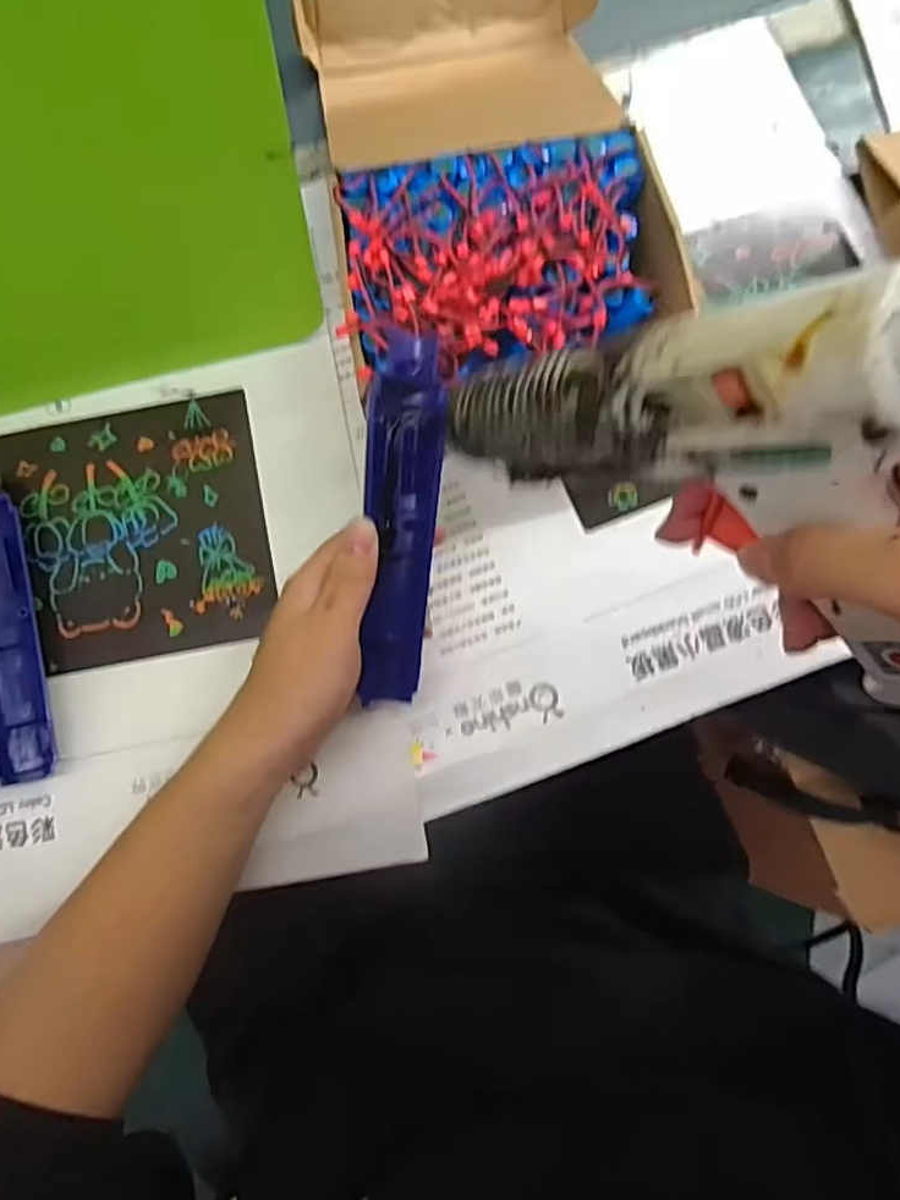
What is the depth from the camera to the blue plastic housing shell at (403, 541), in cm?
33.7
